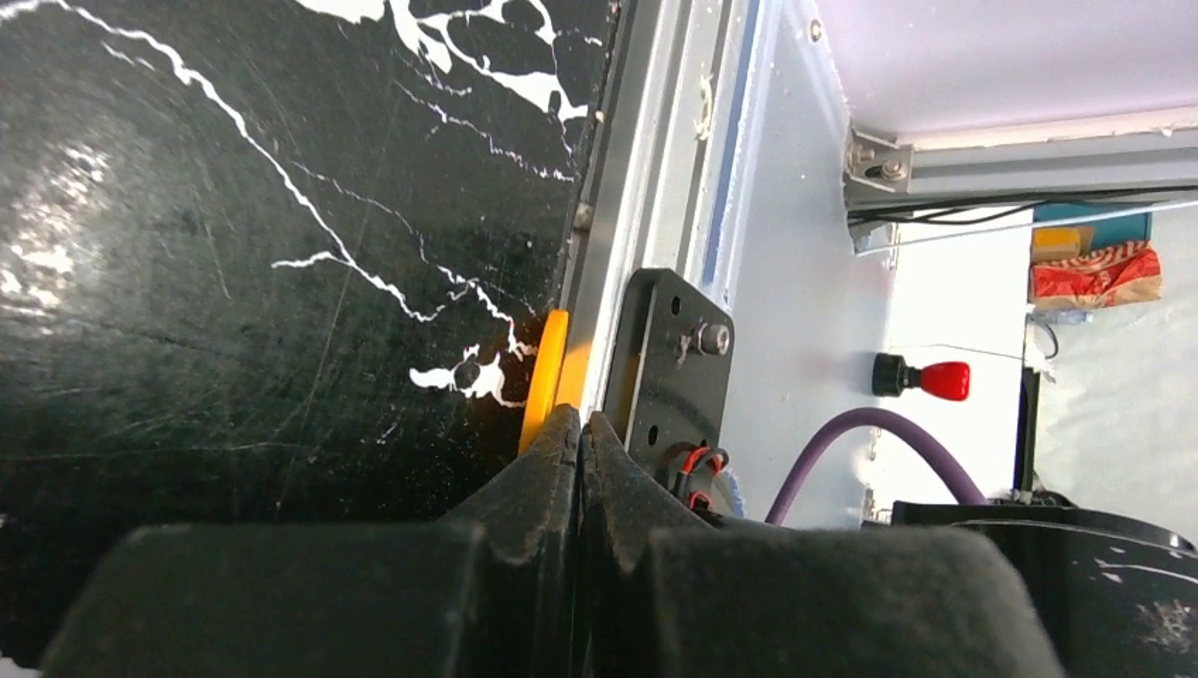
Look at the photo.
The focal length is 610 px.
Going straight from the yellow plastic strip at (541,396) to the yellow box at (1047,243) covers 225.3 centimetres.
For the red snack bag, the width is 16.4 centimetres.
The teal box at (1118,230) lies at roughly 178.9 centimetres from the camera.
